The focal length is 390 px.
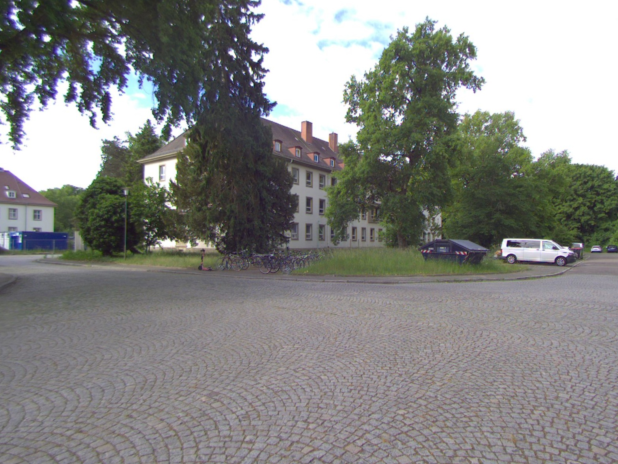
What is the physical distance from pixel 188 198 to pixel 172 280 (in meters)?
17.0

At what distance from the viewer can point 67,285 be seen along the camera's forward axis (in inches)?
525

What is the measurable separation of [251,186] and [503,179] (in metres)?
36.8

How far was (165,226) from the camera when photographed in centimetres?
3083

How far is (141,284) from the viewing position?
13139 mm

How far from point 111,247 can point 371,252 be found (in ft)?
76.6

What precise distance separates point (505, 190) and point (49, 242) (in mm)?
65075

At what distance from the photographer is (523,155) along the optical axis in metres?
52.2

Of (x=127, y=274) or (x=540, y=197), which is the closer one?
(x=127, y=274)

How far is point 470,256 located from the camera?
2038 cm

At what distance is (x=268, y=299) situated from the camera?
979 cm

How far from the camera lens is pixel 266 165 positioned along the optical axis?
29746 millimetres

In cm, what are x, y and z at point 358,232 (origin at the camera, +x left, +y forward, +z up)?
(-835, 6421, -14)

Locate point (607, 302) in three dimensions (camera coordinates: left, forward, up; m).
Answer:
(-7.02, 8.85, -1.59)

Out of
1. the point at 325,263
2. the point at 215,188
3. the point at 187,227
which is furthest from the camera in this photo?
the point at 187,227

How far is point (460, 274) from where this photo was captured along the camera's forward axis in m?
17.0

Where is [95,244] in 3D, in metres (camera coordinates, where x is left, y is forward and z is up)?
(17.51, 32.78, -1.01)

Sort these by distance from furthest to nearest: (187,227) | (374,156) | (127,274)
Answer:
(374,156) > (187,227) > (127,274)

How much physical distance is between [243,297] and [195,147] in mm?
22325

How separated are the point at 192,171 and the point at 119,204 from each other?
7383mm

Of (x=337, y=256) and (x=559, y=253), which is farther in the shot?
(x=559, y=253)

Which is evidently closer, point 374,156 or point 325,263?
point 325,263

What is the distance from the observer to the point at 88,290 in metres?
12.1
